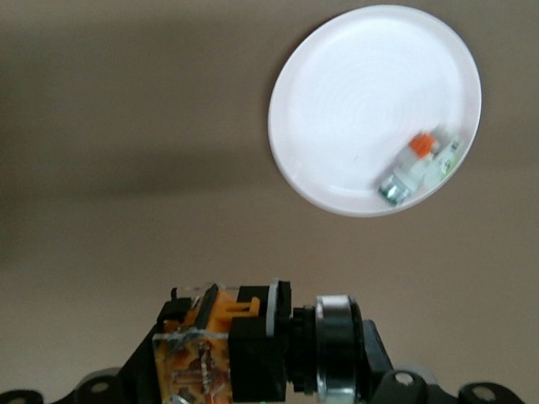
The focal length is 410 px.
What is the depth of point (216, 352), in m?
0.123
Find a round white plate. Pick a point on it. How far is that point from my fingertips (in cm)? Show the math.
Where the fingertips would meet: pixel (263, 336), depth ≈ 16.4 cm
Round white plate: pixel (385, 75), depth ≈ 35.0 cm
Ahead = object depth - fingertip depth = 35.0 - 16.4 = 18.6 cm
Right of the fingertips ≈ 9.2 cm
Down from the fingertips ≈ -15.7 cm
Total distance = √(ahead² + right² + down²) = √(18.6² + 9.2² + (-15.7)²) = 26.0 cm
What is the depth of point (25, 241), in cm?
40.5
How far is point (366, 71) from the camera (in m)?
0.348
